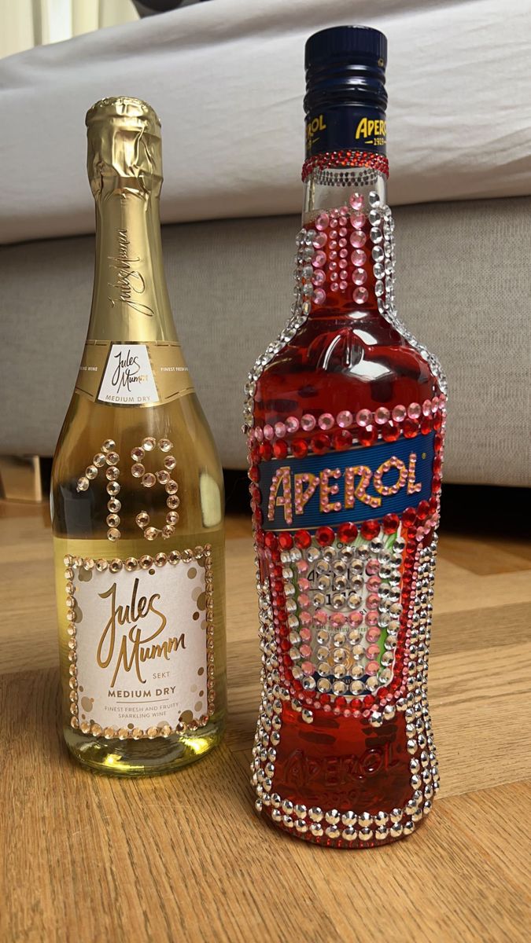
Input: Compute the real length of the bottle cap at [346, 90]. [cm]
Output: about 4.6cm
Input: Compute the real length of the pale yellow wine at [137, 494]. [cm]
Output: about 28.9cm
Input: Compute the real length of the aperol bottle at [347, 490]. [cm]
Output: about 31.2cm
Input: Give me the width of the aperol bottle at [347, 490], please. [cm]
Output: about 7.2cm
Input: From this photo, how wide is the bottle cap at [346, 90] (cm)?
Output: about 3.0cm
